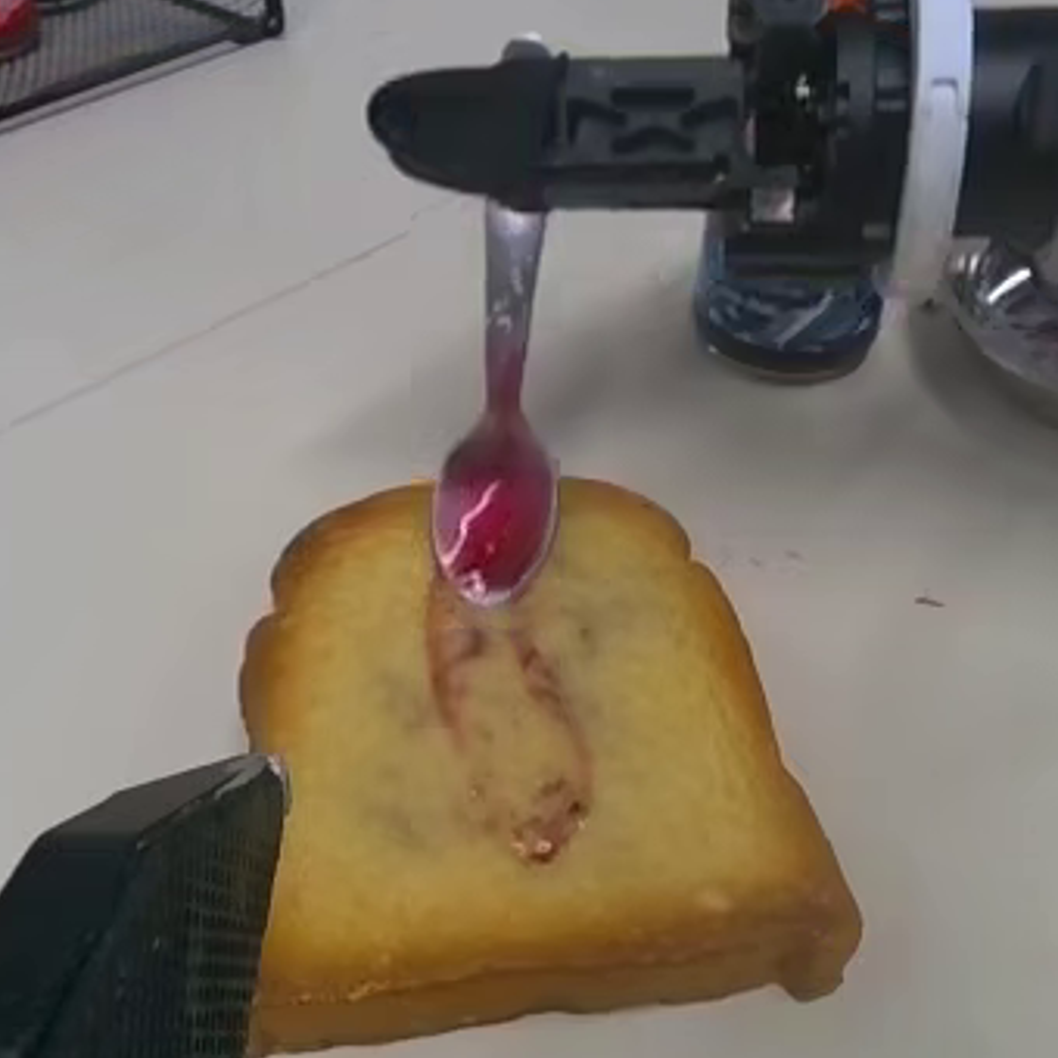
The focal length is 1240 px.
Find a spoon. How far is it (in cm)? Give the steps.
Location: (499, 449)
Edge pixels: (494, 203), (494, 602)
Span in pixels = 602 − 203 = 399 px
Physical span ≈ 8.5 cm
Distance from the camera = focal length × physical span ÷ span in pixels = 1240 × 8.5 ÷ 399 = 26.4 cm
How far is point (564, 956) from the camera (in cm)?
20.7
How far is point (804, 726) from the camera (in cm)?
26.8
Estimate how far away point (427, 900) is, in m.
0.211
